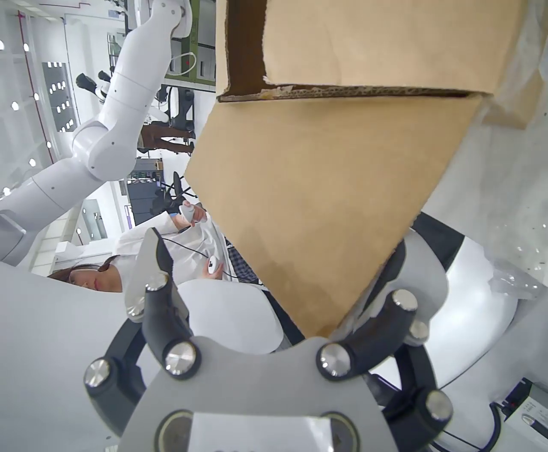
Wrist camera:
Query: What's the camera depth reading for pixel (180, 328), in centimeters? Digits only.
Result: 6.9
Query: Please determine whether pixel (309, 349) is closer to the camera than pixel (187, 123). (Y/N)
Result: Y
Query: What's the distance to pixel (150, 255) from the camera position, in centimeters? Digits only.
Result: 9.5
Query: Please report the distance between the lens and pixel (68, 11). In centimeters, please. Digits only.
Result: 373.8
